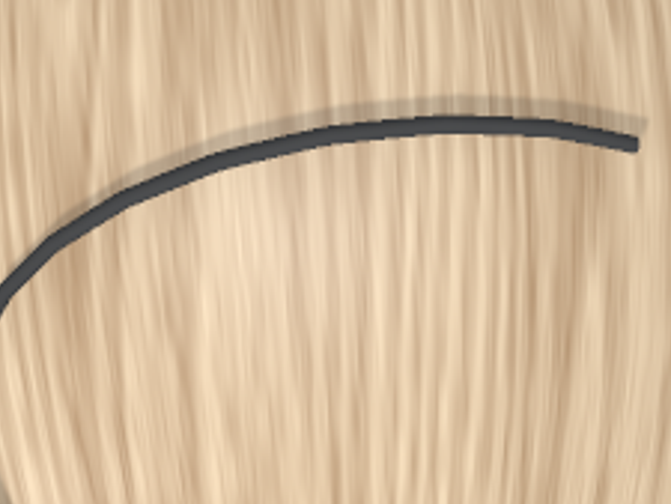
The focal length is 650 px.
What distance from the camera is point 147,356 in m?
0.216

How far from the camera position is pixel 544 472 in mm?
230

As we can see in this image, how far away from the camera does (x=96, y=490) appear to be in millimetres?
219

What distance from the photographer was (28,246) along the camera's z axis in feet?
0.685

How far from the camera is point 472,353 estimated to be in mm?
224

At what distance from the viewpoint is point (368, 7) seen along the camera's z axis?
0.210 meters

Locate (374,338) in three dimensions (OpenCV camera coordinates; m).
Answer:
(0.013, 0.029, 0.221)

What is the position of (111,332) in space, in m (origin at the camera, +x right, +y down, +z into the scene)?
(-0.078, 0.027, 0.214)

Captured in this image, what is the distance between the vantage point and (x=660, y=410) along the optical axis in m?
0.232

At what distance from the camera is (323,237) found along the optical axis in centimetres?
21.6

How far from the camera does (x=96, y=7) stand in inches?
8.00
